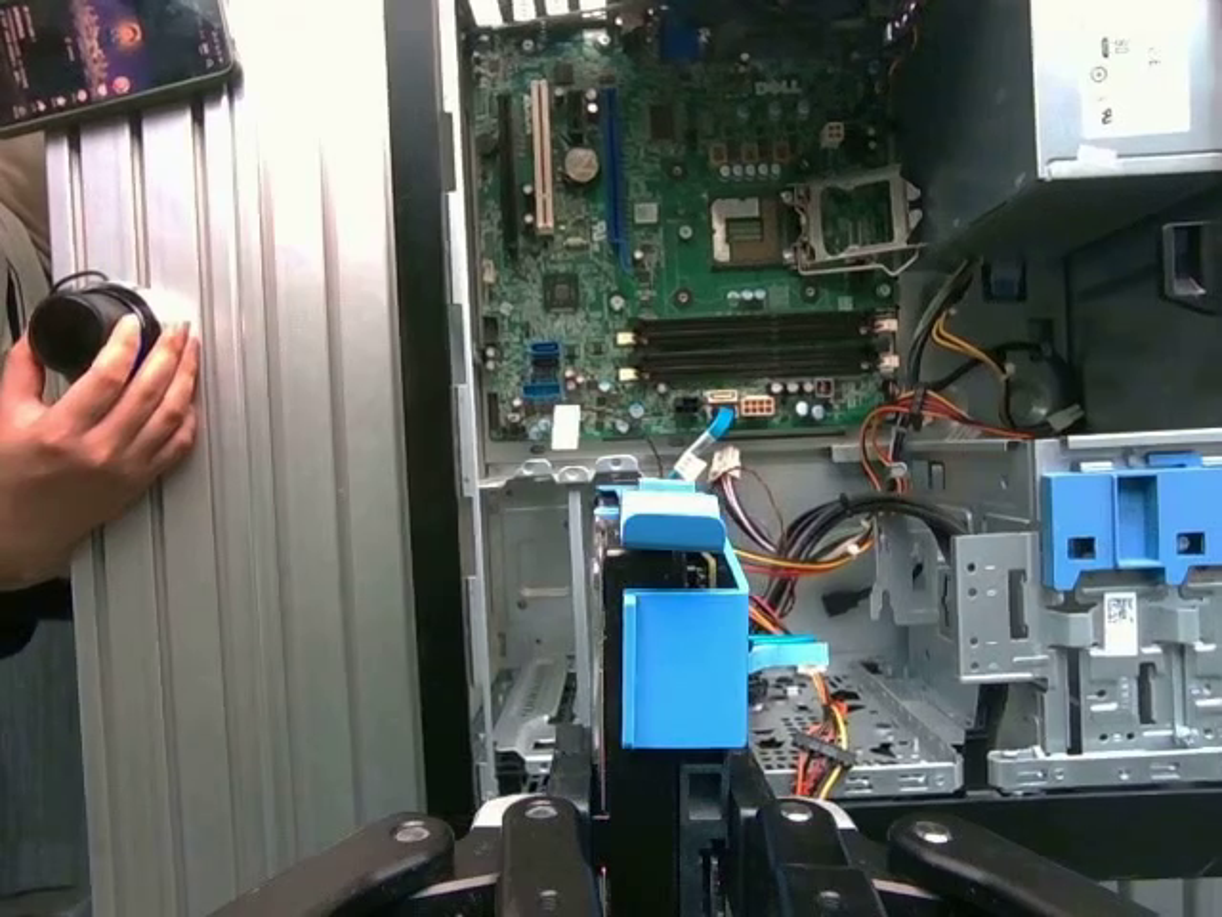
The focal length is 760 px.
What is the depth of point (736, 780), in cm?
12.7
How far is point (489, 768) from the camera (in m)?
0.302
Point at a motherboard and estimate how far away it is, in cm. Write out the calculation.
Location: (694, 201)
Opposite edges: (478, 233), (911, 221)
Span in pixels = sqrt((911 - 478)**2 + (233 - 221)**2) = 433 px
Real span ~ 24.7 cm
Depth = focal length * real span / span in pixels = 760 * 24.7 / 433 = 43.4 cm
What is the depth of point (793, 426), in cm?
44.7
